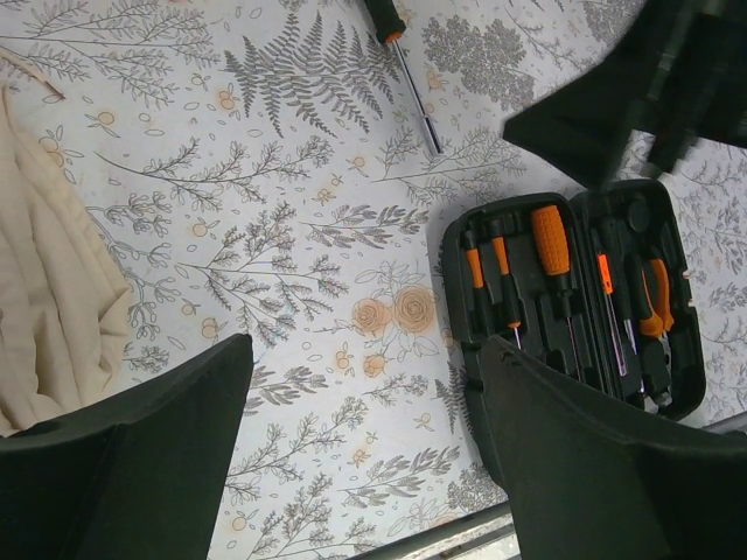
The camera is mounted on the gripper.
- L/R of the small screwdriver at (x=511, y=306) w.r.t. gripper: right
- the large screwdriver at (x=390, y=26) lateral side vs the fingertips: right
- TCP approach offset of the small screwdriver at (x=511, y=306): 152 millimetres
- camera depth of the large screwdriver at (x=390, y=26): 361 millimetres
